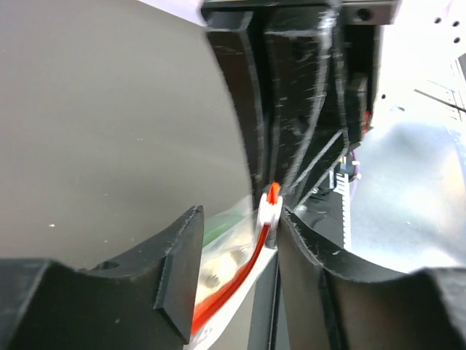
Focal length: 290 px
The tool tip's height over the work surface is 29.4 cm.
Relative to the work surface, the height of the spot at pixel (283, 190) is 30.7 cm.
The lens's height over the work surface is 42.8 cm.
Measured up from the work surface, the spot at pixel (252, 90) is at 33.9 cm.
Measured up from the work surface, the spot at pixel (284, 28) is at 37.1 cm.
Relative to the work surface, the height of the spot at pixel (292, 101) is 34.6 cm.
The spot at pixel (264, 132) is 32.3 cm above the work surface.
